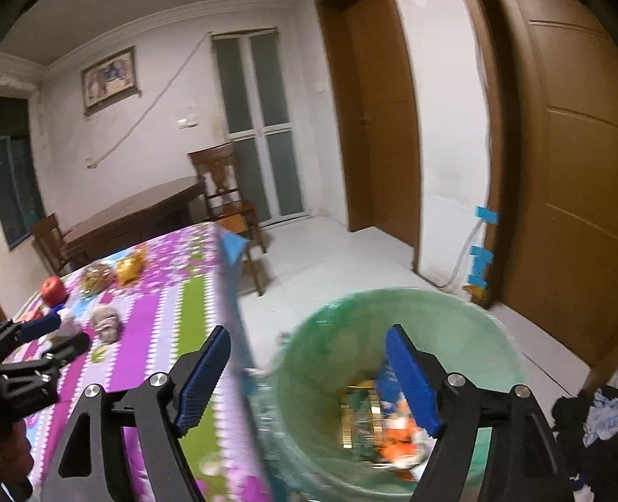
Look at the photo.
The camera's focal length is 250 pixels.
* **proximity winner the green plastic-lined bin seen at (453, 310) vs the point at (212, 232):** green plastic-lined bin seen at (453, 310)
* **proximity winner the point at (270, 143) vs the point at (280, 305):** point at (280, 305)
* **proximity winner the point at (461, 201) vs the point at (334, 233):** point at (461, 201)
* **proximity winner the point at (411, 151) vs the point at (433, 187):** point at (433, 187)
